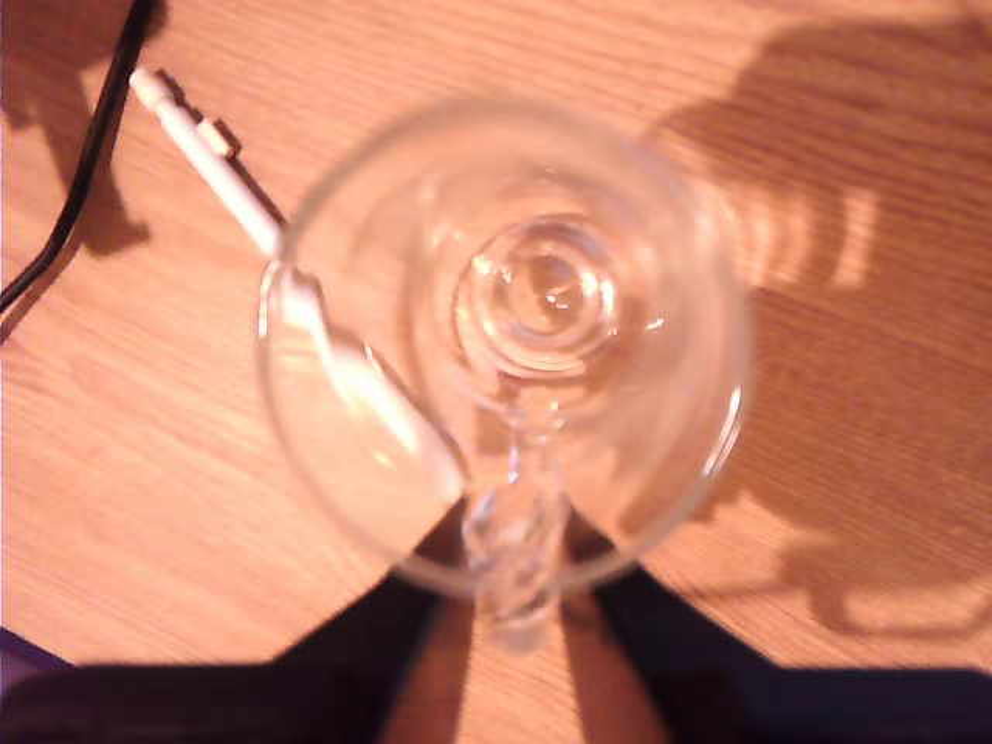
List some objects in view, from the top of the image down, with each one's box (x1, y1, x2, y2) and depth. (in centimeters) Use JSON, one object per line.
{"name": "black cable", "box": [0, 0, 155, 313], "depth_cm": 20.1}
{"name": "white pen", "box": [129, 68, 463, 502], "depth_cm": 20.8}

